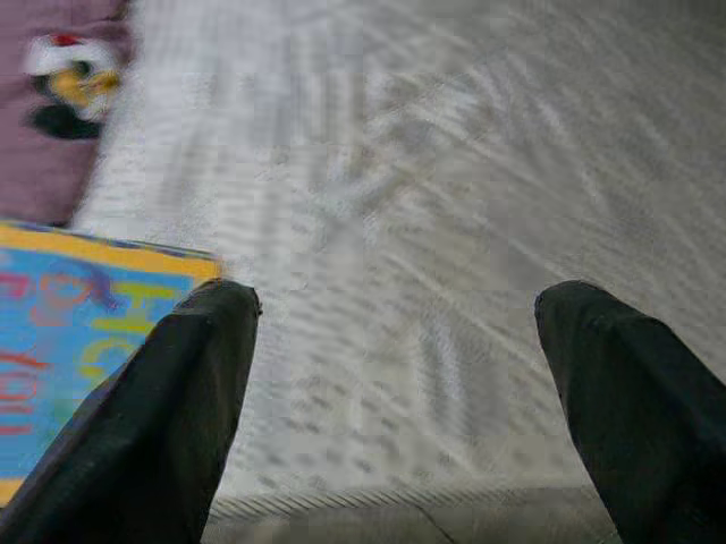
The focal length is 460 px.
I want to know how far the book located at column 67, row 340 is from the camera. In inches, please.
The camera is 11 inches from the book located at column 67, row 340.
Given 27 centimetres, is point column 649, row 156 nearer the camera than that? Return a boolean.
false
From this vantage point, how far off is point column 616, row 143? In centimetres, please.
The depth is 58 centimetres.
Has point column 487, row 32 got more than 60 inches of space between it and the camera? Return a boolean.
false
